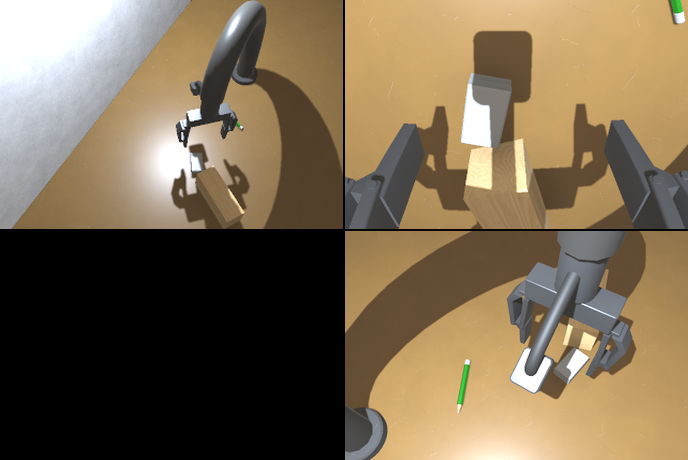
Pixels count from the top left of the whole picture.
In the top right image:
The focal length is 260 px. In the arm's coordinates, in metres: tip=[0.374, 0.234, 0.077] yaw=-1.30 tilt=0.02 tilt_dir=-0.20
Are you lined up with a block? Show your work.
Block: pixel (485, 111)
Going straight down, the gripper lands at: (511, 72)
Offset right in the picture ≈ -0.022 m
Offset up in the picture ≈ -0.023 m
Picture right, in the arm's axes = (cos(yaw), sin(yaw)) = (cos(-1.30), sin(-1.30)) = (0.267, -0.964)
Picture up, in the arm's axes = (-sin(yaw), cos(yaw)) = (0.964, 0.267)
Move = offset right × picture right + offset up × picture up = -0.022 × (0.267, -0.964) + (-0.023) × (0.964, 0.267) = (-0.028, 0.015) m
New position = tip + move = (0.374, 0.234) + (-0.028, 0.015) = (0.346, 0.249) m
Length of the move = √((-0.028)² + 0.015²) = 0.032 m
Lined up (within 0.02 m)? 0.032 ≥ 0.02, so no
